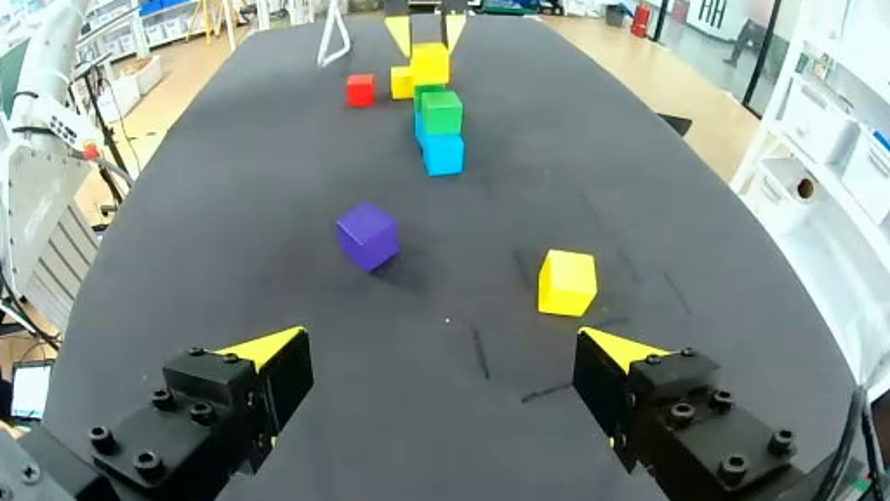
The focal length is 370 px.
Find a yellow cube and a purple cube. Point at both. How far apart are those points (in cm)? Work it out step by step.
Yellow cube: at (567, 282), depth ≈ 20.7 cm
Purple cube: at (365, 230), depth ≈ 22.9 cm
Gap across the image ≈ 12.7 cm
Depth gap = 22.9 - 20.7 = 2.2 cm
Straight-line distance = √(gap across the image² + depth gap²) = √(12.7² + 2.2²) = 12.9 cm
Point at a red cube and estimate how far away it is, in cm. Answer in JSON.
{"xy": [362, 86], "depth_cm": 40.1}
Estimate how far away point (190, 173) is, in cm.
31.0
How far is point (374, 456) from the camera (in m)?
0.15
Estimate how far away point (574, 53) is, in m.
0.61
